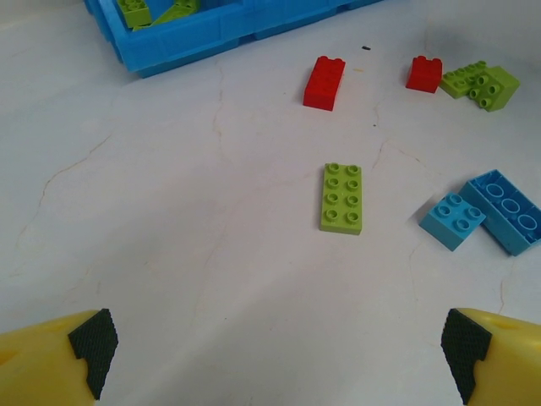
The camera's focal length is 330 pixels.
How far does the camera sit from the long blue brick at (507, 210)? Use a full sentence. The long blue brick at (507, 210) appears at a camera distance of 25 cm.
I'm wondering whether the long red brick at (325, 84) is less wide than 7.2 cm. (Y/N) Y
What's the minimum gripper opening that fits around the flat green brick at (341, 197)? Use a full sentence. The width across the flat green brick at (341, 197) works out to 3 cm.
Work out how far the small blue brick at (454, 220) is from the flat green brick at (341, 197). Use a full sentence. A string stretched from the small blue brick at (454, 220) to the flat green brick at (341, 197) would measure 8 cm.
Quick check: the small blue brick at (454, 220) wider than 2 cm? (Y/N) Y
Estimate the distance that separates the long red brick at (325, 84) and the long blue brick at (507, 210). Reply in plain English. Straight-line distance, the long red brick at (325, 84) to the long blue brick at (507, 210): 20 cm.
